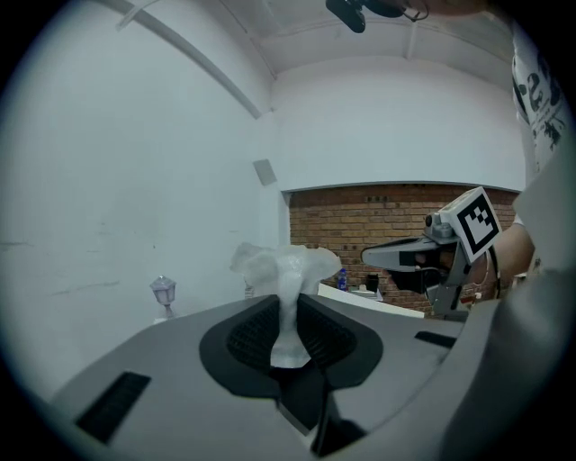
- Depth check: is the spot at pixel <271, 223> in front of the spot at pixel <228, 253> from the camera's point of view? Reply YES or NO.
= NO
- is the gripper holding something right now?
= yes, it is
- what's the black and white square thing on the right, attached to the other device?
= a fiducial marker
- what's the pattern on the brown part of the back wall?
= brick
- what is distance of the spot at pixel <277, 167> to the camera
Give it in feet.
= 4.1
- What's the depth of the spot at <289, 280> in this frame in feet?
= 0.3
